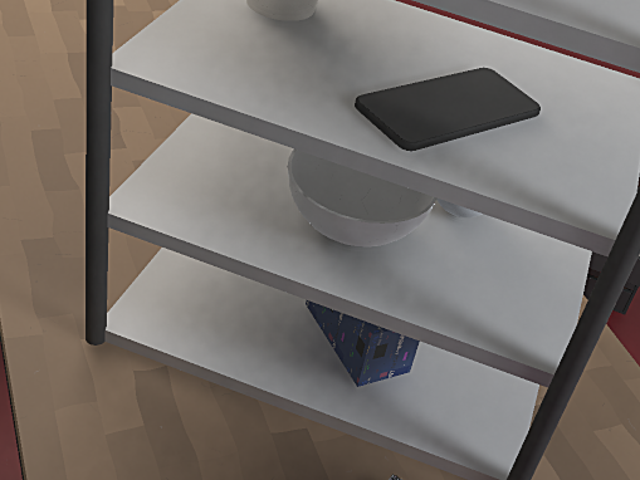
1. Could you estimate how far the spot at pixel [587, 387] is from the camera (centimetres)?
100.2
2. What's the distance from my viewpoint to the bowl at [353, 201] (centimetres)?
91.0
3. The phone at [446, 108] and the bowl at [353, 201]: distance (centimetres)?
17.0
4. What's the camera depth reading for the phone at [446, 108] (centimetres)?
77.4
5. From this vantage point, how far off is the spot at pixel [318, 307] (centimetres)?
98.1
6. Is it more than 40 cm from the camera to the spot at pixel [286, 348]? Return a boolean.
true
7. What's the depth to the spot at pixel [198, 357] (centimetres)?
93.1
